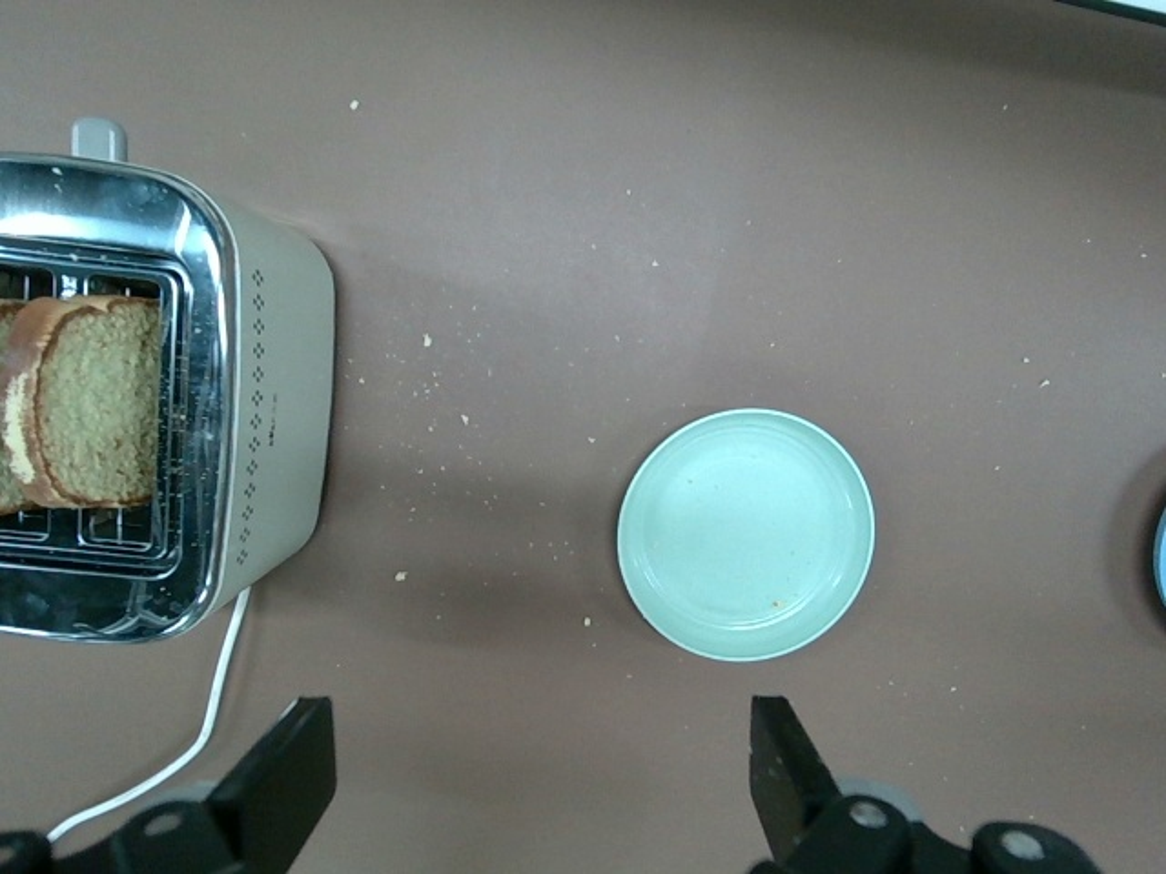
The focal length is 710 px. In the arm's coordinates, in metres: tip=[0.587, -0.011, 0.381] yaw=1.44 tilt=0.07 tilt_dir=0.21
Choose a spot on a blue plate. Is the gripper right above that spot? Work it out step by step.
Blue plate: at (747, 518)
Going straight down, the gripper lands at: (564, 450)
Offset right in the image ≈ 0.142 m
Offset up in the image ≈ -0.056 m
Image right, in the arm's axes = (cos(yaw), sin(yaw)) = (cos(1.44), sin(1.44)) = (0.130, 0.991)
Image up, in the arm's axes = (-sin(yaw), cos(yaw)) = (-0.991, 0.130)
Move = offset right × image right + offset up × image up = 0.142 × (0.130, 0.991) + (-0.056) × (-0.991, 0.130) = (0.074, 0.133) m
Target = tip + move = (0.587, -0.011) + (0.074, 0.133) = (0.661, 0.122) m
Length of the move = √(0.074² + 0.133²) = 0.152 m
Lined up (within 0.02 m)? 0.152 ≥ 0.02, so no
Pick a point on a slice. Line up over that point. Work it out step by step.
Slice: at (82, 365)
Going straight down, the gripper lands at: (564, 450)
Offset right in the image ≈ -0.221 m
Offset up in the image ≈ 0.080 m
Image right, in the arm's axes = (cos(yaw), sin(yaw)) = (cos(1.44), sin(1.44)) = (0.130, 0.991)
Image up, in the arm's axes = (-sin(yaw), cos(yaw)) = (-0.991, 0.130)
Move = offset right × image right + offset up × image up = -0.221 × (0.130, 0.991) + 0.080 × (-0.991, 0.130) = (-0.108, -0.209) m
Target = tip + move = (0.587, -0.011) + (-0.108, -0.209) = (0.479, -0.220) m
Length of the move = √((-0.108)² + (-0.209)²) = 0.235 m
Already lined up (within 0.02 m)? 0.235 ≥ 0.02, so no
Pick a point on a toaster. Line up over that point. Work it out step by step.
Toaster: at (95, 223)
Going straight down, the gripper lands at: (564, 450)
Offset right in the image ≈ -0.223 m
Offset up in the image ≈ 0.148 m
Image right, in the arm's axes = (cos(yaw), sin(yaw)) = (cos(1.44), sin(1.44)) = (0.130, 0.991)
Image up, in the arm's axes = (-sin(yaw), cos(yaw)) = (-0.991, 0.130)
Move = offset right × image right + offset up × image up = -0.223 × (0.130, 0.991) + 0.148 × (-0.991, 0.130) = (-0.176, -0.202) m
Target = tip + move = (0.587, -0.011) + (-0.176, -0.202) = (0.411, -0.213) m
Length of the move = √((-0.176)² + (-0.202)²) = 0.268 m
Already lined up (within 0.02 m)? 0.268 ≥ 0.02, so no
